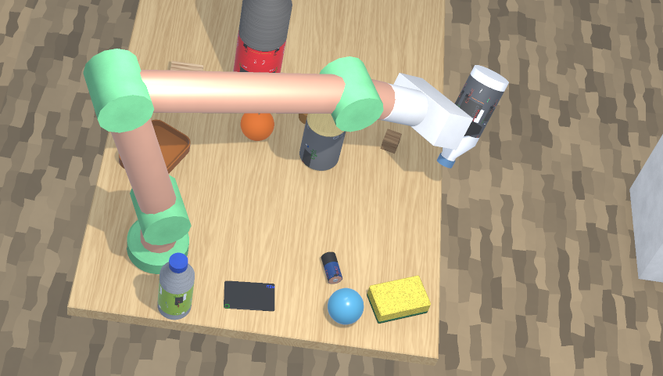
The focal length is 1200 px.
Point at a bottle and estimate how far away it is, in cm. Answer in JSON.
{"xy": [176, 287], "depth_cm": 189.7}
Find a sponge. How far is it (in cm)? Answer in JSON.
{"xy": [398, 299], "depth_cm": 202.9}
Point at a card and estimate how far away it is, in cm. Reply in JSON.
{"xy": [249, 295], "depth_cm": 202.3}
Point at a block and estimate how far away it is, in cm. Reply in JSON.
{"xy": [391, 141], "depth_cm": 223.2}
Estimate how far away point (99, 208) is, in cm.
208.0
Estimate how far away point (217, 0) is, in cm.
241.6
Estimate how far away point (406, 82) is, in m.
1.994
